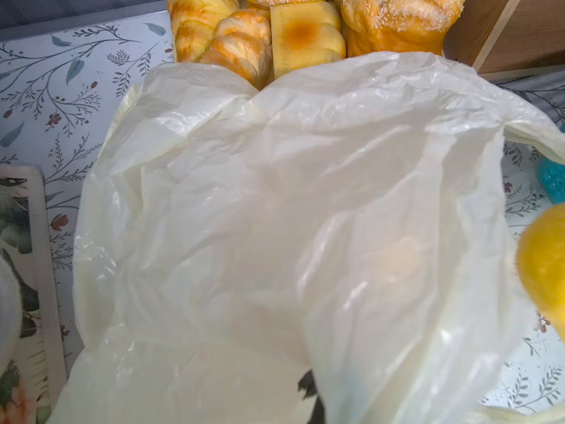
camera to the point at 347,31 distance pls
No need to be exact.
Roughly 12 in
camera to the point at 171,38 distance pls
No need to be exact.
Roughly 16 in
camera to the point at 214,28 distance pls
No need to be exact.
Roughly 14 in
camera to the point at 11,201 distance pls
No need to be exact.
Roughly 13 in
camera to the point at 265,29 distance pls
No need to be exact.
Roughly 13 in
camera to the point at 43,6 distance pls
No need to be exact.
Roughly 17 in
